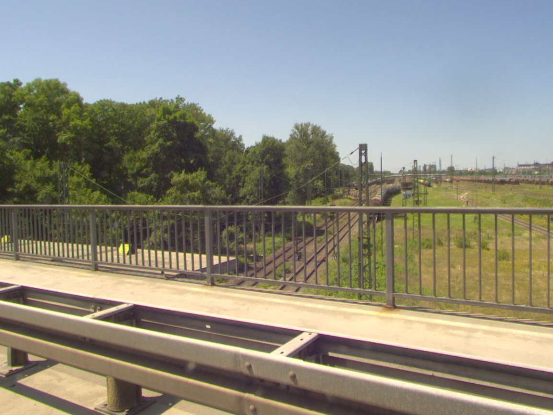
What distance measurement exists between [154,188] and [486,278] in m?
44.4

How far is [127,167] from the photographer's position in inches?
2692

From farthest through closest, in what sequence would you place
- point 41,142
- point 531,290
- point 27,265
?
1. point 41,142
2. point 531,290
3. point 27,265

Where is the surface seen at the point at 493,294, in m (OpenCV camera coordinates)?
(17.19, 6.65, 38.20)

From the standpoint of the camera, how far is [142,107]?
72587 millimetres

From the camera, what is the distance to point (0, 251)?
8.91 metres

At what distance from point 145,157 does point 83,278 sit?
63.6 meters

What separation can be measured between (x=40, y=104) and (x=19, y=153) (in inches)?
468

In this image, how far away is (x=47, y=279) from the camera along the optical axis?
6.79m

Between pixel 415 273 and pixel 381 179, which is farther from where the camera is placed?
pixel 381 179

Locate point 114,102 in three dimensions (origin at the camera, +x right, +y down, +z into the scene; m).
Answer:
(-26.03, -16.13, 74.64)

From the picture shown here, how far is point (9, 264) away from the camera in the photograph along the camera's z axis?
822 cm

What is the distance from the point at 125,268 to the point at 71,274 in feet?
2.60

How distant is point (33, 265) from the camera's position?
312 inches

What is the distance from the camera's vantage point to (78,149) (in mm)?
64778

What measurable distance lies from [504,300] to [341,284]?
12.4 m

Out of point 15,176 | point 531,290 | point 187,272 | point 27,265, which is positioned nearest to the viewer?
point 187,272

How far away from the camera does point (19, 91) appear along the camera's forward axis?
6163 cm

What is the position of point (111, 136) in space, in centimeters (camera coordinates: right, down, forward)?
(-2542, -1060, 7162)

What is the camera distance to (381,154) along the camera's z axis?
52943 millimetres

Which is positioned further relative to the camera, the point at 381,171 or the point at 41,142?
the point at 41,142

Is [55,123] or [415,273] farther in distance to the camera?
[55,123]

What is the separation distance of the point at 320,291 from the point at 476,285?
43.9 feet
